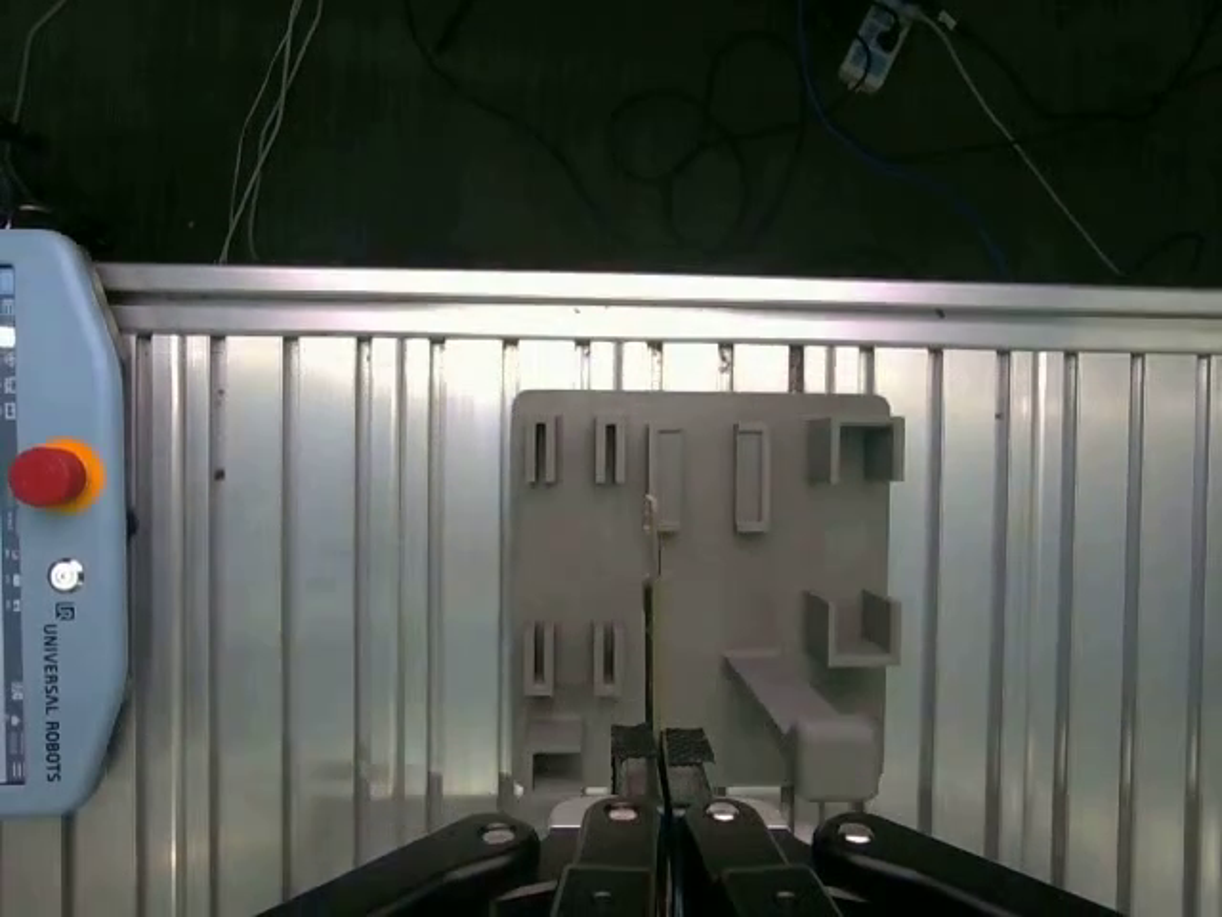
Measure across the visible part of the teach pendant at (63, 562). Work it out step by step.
True span ≈ 29.0 cm
Edges: (63, 237), (63, 814)
Apparent span = 814 − 237 = 577 px
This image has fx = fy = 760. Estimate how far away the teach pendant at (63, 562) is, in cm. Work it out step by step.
Depth = focal length × true span / apparent span = 760 × 29.0 / 577 = 38.2 cm
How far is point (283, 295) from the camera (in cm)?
41.0
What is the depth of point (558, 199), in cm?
123.5
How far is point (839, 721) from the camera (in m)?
0.29
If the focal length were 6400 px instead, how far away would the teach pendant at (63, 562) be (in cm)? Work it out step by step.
Depth = focal length × true span / apparent span = 6400 × 29.0 / 577 = 321.7 cm
